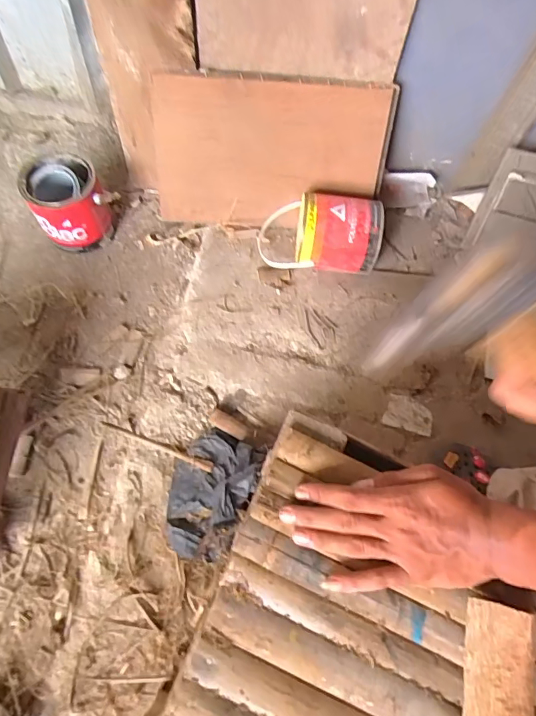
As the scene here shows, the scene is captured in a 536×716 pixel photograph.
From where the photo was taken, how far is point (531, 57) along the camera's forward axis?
0.823 m

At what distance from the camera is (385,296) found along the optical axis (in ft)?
3.346

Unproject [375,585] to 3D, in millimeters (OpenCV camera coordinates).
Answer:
(84, 177, 362)

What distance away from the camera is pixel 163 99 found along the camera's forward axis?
880mm

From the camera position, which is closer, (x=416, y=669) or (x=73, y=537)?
(x=416, y=669)

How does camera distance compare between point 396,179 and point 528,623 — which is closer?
point 528,623

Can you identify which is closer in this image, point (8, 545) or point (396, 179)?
point (8, 545)

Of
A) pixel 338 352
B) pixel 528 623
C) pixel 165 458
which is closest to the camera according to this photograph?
pixel 528 623

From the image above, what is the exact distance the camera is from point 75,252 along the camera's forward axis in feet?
3.412

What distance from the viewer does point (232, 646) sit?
0.353 m

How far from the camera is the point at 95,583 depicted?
0.770 metres

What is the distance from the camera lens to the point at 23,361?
928 mm

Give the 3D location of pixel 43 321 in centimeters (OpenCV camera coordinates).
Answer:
(-46.4, -7.5, 96.6)

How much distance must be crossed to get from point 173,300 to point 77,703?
718mm

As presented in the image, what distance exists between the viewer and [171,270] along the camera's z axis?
105.8 cm

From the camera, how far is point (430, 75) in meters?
0.936

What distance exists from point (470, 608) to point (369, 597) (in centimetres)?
7.6

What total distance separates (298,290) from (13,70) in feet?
3.022

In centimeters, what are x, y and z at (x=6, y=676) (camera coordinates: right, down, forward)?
(-40.9, 49.6, 72.9)

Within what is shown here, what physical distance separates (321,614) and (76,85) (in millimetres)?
1292

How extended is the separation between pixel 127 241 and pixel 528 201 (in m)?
0.869

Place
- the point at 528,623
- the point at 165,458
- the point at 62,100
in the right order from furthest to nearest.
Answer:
the point at 62,100, the point at 165,458, the point at 528,623

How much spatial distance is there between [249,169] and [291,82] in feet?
0.585
